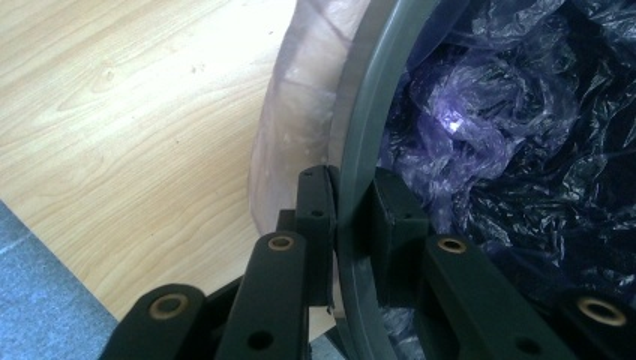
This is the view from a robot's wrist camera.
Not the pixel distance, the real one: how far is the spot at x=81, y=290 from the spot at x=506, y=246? 118.0 cm.
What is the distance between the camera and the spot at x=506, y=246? 25.2 cm.
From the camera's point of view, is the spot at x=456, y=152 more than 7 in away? Yes.
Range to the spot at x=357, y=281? 9.6 cm.
